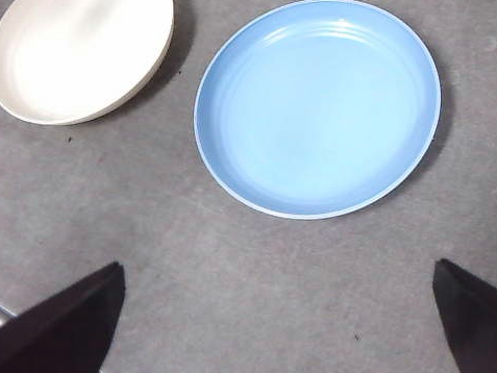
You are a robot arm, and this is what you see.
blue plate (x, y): <318, 106>
